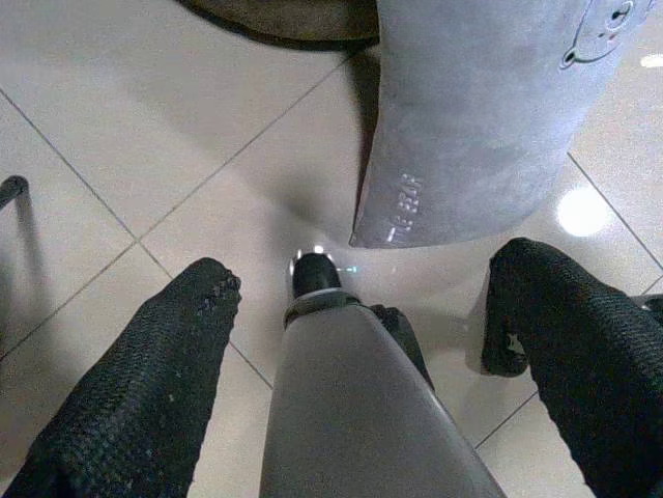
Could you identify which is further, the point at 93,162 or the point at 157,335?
the point at 93,162

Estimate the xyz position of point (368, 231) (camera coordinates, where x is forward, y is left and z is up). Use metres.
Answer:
(0.569, -0.041, 0.025)

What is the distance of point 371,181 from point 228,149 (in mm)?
220

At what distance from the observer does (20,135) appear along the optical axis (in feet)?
1.911

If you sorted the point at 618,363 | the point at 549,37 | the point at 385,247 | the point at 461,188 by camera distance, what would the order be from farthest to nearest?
1. the point at 385,247
2. the point at 461,188
3. the point at 549,37
4. the point at 618,363

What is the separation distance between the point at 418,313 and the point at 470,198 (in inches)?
8.84

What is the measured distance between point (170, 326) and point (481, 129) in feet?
1.173

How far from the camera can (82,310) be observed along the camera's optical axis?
593 millimetres

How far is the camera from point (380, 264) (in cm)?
60.6

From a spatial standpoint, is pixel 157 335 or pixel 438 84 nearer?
pixel 157 335

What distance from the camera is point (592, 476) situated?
2.67 inches

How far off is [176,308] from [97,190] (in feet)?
1.994

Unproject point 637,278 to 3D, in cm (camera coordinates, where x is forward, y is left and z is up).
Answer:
(63.2, -45.3, -4.2)

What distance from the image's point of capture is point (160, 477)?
2.44 inches

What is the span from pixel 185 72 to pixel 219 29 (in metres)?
0.076

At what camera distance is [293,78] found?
1.943 feet

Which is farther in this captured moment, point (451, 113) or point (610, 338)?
point (451, 113)

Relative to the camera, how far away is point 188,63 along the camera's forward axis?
0.590 meters

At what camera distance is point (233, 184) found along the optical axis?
594mm

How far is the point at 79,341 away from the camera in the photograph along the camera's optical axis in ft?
1.947

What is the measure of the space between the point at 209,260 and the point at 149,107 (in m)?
0.577

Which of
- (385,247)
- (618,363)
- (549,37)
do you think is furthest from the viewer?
(385,247)

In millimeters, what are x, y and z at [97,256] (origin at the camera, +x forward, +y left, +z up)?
(592, 342, -9)
